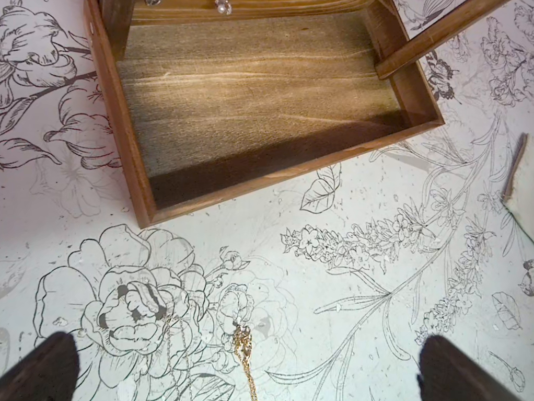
**Hey, is the jewelry display stand seen at (250, 97) within 400 mm of your fingertips right now? Format: JSON**
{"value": true}

